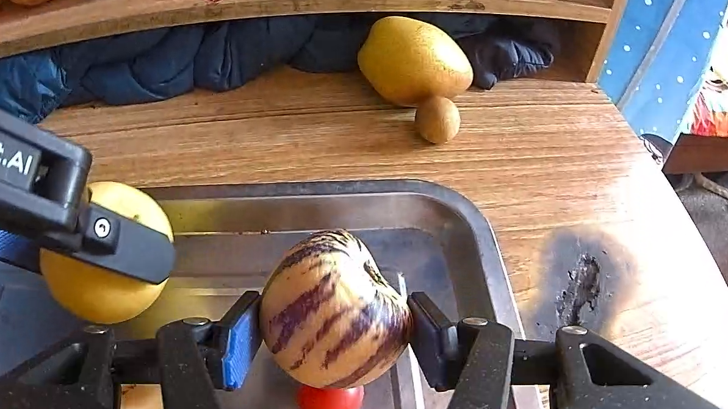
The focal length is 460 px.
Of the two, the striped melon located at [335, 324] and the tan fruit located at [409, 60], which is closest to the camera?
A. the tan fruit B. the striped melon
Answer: B. the striped melon
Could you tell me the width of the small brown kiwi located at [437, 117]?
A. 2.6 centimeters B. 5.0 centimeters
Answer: A. 2.6 centimeters
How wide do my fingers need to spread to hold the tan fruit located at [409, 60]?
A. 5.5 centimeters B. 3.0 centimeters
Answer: A. 5.5 centimeters
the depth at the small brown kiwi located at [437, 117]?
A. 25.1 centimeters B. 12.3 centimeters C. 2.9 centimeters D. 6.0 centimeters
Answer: A. 25.1 centimeters
